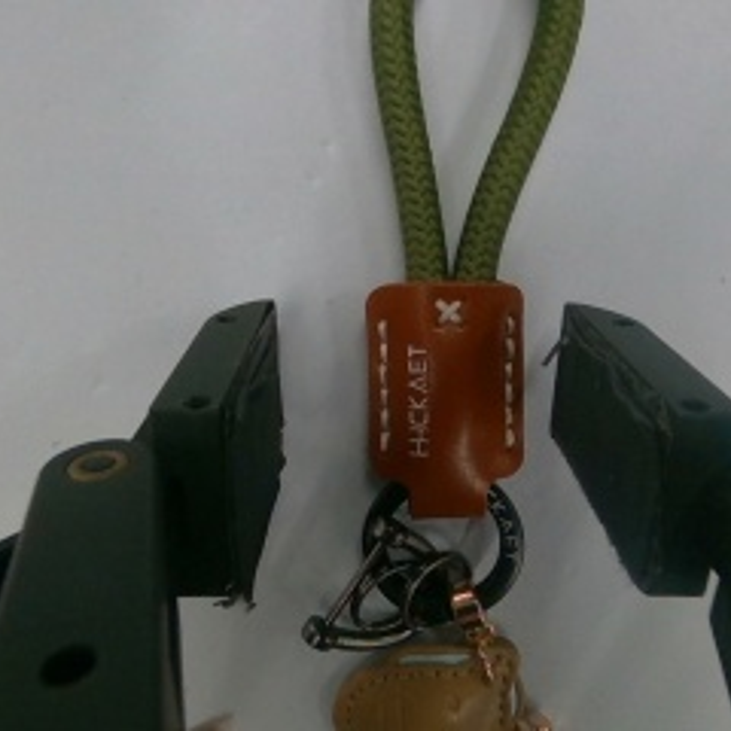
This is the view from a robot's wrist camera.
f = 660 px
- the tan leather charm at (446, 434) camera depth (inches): 4
